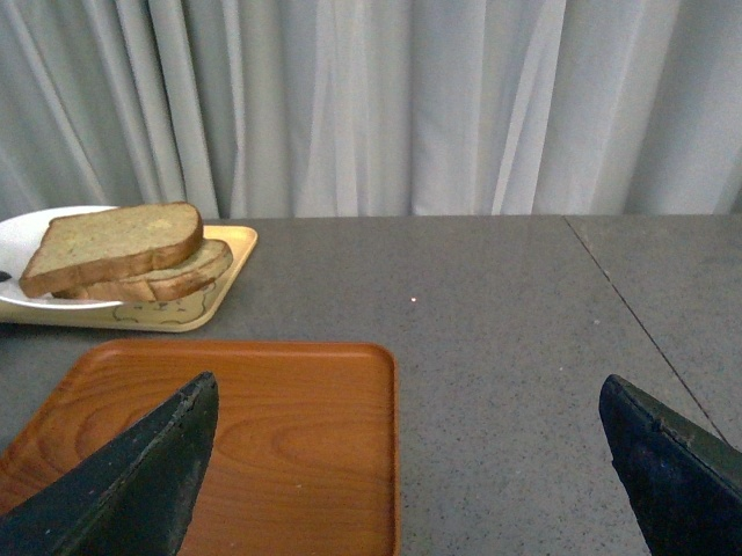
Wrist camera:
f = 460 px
Q: Would a 9 centimeters advance of the TCP along its approach vector fall short of the brown tray near (303, 480)?
A: Yep
Q: what sideways move puts the gripper in line with the brown tray near (303, 480)? Answer in cm.
A: 5.9 centimeters left
